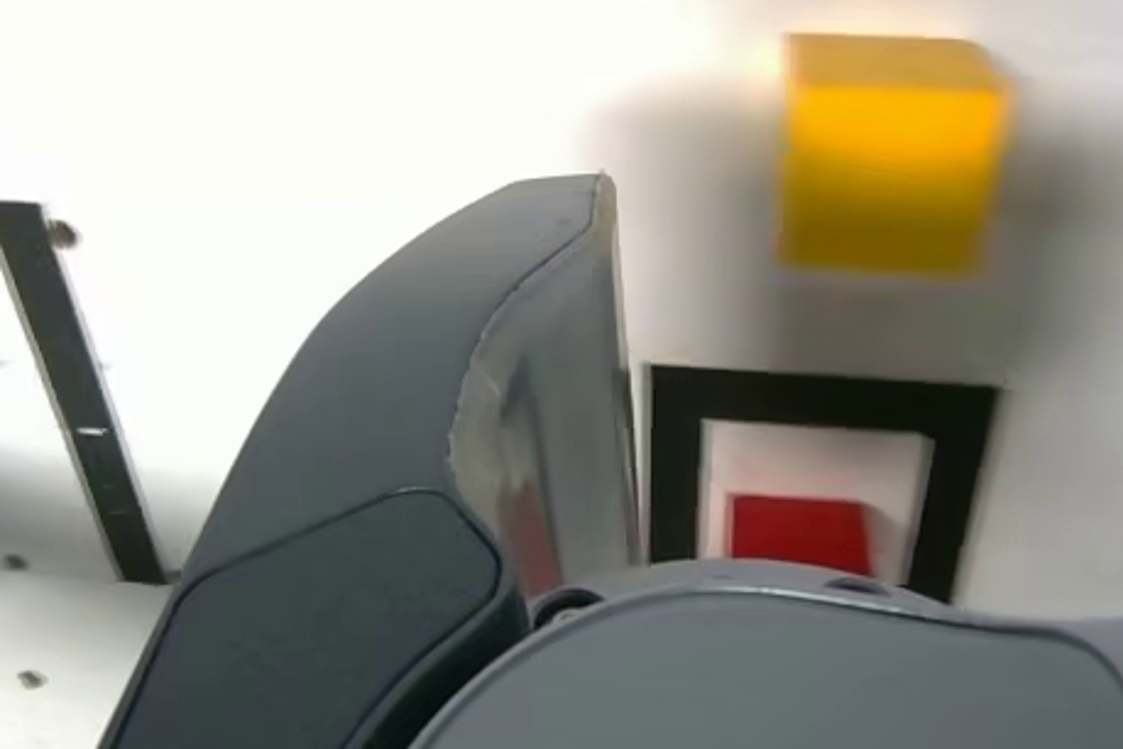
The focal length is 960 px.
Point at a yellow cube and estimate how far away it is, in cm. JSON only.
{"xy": [896, 123], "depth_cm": 18.5}
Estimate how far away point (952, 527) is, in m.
0.281
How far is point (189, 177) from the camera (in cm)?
25.9
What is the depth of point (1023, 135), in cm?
22.3
